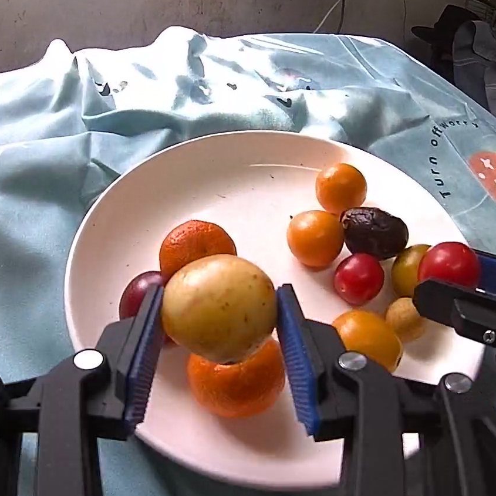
Input: Quick check: width of the yellow fruit at [220, 309]? No need to be exact. Don't use digits.
Output: four centimetres
Input: Who is nearer to the camera, the glossy red tomato at [448, 261] or the white plate?
Output: the glossy red tomato
